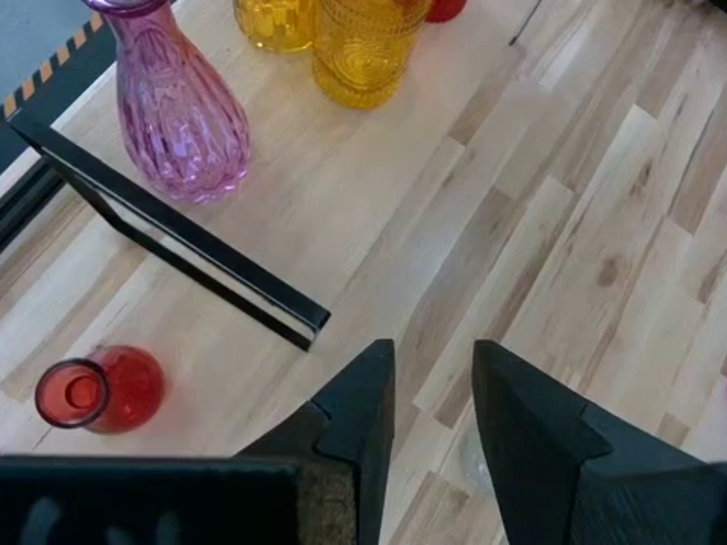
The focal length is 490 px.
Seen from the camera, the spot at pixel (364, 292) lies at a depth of 458 mm.
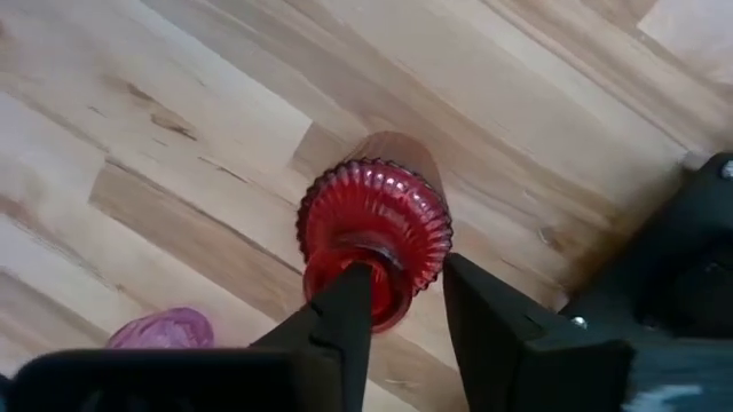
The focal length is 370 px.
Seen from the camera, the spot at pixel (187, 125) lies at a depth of 224 mm.
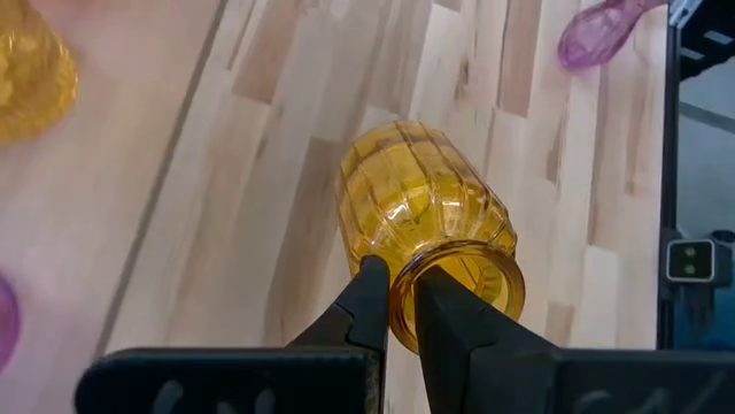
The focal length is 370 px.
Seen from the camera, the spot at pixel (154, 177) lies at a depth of 180 mm.
